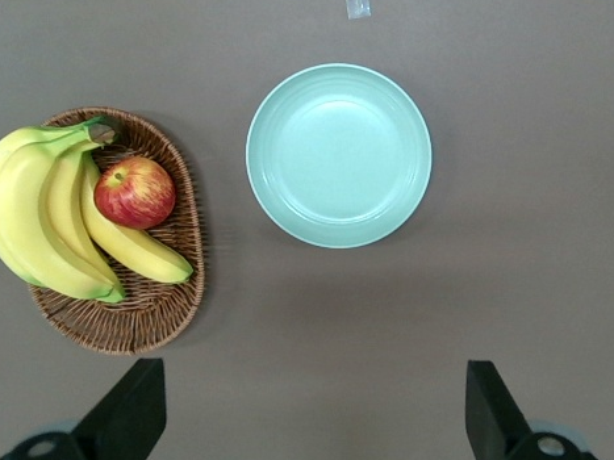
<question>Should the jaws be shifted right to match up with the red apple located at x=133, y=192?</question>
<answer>No.</answer>
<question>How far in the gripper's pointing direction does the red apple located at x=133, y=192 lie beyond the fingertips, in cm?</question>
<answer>Looks like 35.9 cm.</answer>
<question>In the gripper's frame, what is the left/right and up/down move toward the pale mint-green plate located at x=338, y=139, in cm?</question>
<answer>The sideways and vertical offset from the gripper's axis to the pale mint-green plate located at x=338, y=139 is 0.3 cm left and 6.9 cm up.</answer>
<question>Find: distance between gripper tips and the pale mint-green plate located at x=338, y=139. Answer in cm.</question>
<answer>The fingertips are 40.9 cm from the pale mint-green plate located at x=338, y=139.</answer>
